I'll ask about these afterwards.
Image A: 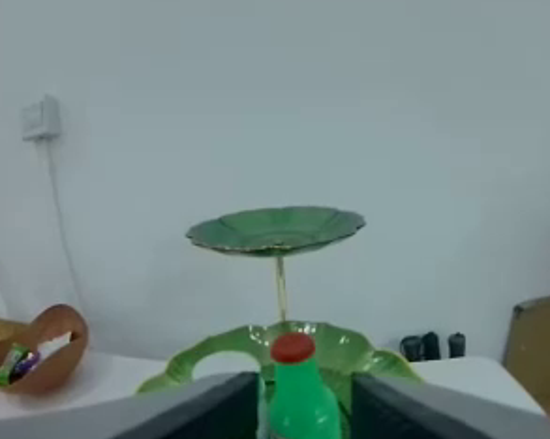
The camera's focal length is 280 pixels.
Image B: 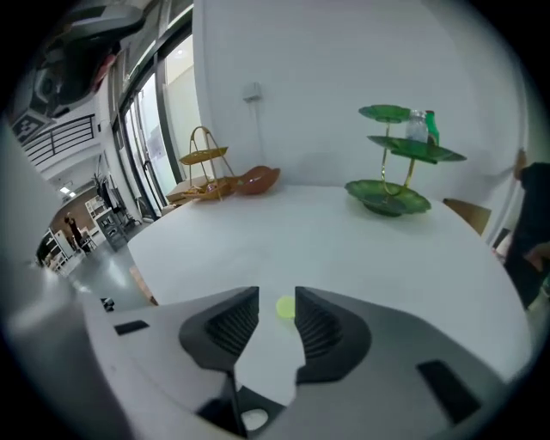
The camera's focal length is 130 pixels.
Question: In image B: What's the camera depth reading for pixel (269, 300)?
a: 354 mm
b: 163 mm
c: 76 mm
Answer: b

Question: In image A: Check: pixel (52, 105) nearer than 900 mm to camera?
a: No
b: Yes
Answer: b

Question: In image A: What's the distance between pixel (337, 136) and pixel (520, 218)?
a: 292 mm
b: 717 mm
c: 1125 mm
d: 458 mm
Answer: d

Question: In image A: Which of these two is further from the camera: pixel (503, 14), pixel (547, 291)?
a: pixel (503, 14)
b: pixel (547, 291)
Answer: b

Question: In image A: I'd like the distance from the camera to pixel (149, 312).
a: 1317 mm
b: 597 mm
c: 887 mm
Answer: b

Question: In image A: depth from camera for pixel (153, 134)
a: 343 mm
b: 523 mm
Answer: b

